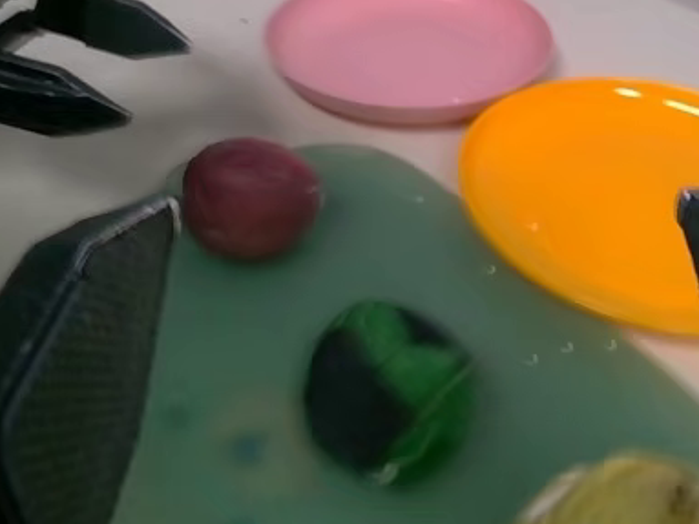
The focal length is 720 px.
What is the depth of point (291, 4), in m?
0.53
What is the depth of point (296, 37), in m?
0.52
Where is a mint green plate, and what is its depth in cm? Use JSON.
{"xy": [234, 512], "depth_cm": 24.7}
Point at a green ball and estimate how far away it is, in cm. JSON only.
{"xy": [389, 382], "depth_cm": 22.7}
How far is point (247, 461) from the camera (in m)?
0.26
